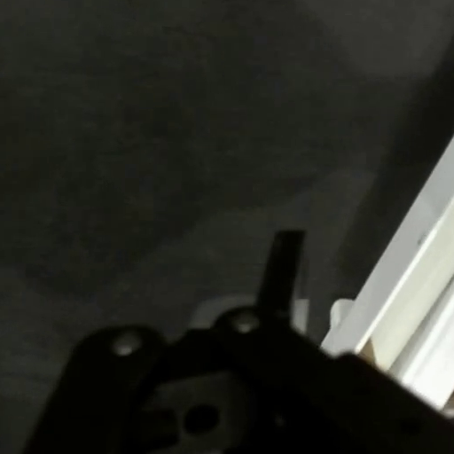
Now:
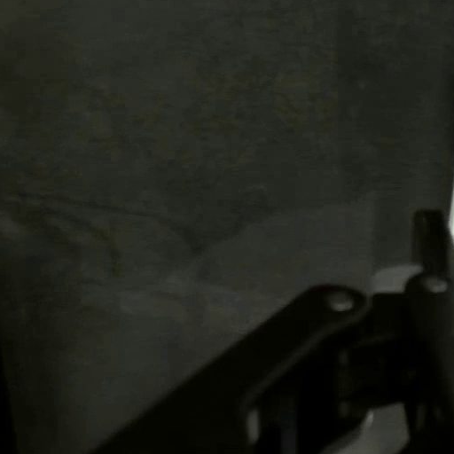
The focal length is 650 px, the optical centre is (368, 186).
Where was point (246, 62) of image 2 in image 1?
[99, 189]
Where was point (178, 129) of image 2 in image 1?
[44, 242]
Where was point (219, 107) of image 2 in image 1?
[79, 224]
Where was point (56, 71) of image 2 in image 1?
out of view
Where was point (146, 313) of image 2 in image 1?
[25, 394]
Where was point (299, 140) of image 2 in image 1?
[152, 248]
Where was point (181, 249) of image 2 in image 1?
[54, 339]
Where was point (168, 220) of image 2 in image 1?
[40, 315]
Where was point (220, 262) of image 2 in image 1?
hidden
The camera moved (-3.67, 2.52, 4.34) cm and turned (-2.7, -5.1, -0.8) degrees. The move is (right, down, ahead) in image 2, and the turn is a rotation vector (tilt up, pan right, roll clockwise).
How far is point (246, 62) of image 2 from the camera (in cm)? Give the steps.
Same point in image 1: (99, 189)
Lens distortion: small
Corrected for the turn = (99, 189) rotated by (2.7, 5.1, 0.8) degrees = (164, 155)
Shift in y = 155 - 62 = 93 px
Pixels from centre = 155 - 186 = -31 px
Depth = (focal length * move down - pixels from centre * move ahead) / shift = (650 * 2.52 - (-31) * 4.34) / 93 = (1638 - (-134.54)) / 93 = 1772.54 / 93 = 19.1 cm
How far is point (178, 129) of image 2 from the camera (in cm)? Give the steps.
Same point in image 1: (44, 242)
Lens distortion: small
Corrected for the turn = (44, 242) rotated by (2.7, 5.1, 0.8) degrees = (114, 206)
Shift in y = 206 - 129 = 77 px
Pixels from centre = 206 - 186 = 20 px
Depth = (focal length * move down - pixels from centre * move ahead) / shift = (650 * 2.52 - 20 * 4.34) / 77 = (1638 - 86.8) / 77 = 1551.2 / 77 = 20.1 cm
